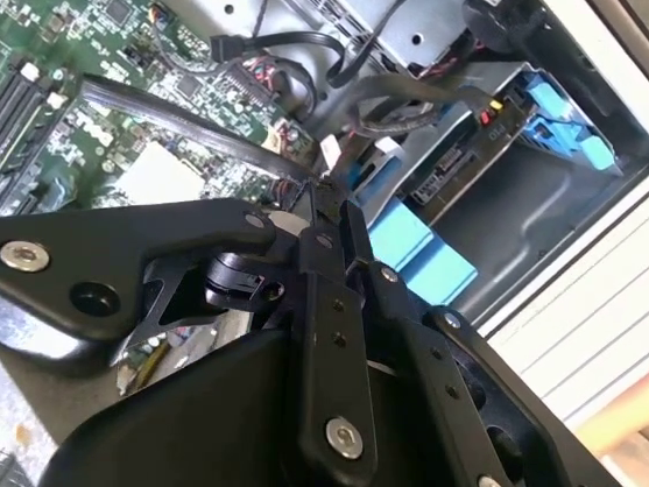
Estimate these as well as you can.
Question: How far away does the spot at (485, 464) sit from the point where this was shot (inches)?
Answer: 2.8

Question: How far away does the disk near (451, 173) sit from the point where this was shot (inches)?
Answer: 7.7

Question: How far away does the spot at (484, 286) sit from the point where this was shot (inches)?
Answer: 8.9

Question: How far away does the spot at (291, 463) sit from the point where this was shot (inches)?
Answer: 2.4

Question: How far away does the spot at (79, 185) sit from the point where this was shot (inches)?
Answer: 12.3

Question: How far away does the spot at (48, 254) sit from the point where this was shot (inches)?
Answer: 2.8

